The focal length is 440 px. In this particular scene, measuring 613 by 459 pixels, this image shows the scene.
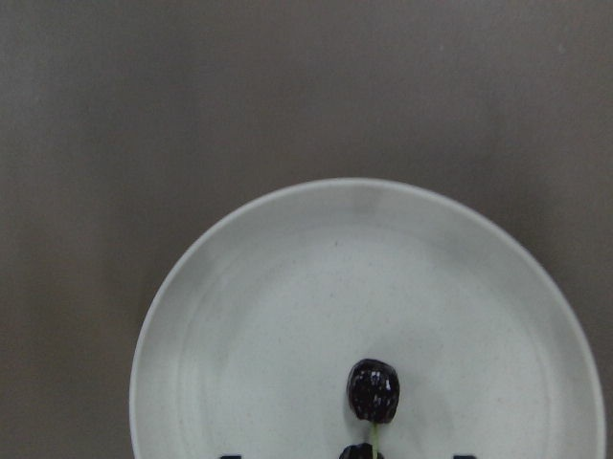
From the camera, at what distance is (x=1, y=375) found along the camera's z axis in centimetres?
25.1

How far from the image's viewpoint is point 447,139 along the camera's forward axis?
210mm

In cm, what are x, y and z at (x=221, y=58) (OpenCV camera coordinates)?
(-4.6, -9.0, 23.5)

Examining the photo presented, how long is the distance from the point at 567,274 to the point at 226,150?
17.3 cm

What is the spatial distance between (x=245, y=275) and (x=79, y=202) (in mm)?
111

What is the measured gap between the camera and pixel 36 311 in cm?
24.9

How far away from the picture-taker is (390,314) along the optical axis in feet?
0.67

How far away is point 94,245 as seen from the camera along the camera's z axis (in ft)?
0.80

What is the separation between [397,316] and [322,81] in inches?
4.76

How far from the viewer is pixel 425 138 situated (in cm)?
21.2

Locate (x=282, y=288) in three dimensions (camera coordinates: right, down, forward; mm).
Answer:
(-12, 29, 212)

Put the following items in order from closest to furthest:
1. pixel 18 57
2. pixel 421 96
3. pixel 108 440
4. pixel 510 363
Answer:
pixel 510 363 < pixel 421 96 < pixel 108 440 < pixel 18 57

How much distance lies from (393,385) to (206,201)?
0.422ft

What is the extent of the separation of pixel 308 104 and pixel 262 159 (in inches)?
1.42

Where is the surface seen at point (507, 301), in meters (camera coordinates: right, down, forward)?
(0.085, 0.032, 0.190)

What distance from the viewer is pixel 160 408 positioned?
202 mm

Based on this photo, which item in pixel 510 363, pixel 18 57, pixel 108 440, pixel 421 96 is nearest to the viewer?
pixel 510 363

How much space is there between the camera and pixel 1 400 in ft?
0.82

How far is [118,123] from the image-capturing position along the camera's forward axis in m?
0.24

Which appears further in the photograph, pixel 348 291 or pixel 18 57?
pixel 18 57

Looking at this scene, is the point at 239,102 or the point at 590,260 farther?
the point at 239,102

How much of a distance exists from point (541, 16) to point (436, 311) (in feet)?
0.47

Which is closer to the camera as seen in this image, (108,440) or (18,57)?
(108,440)
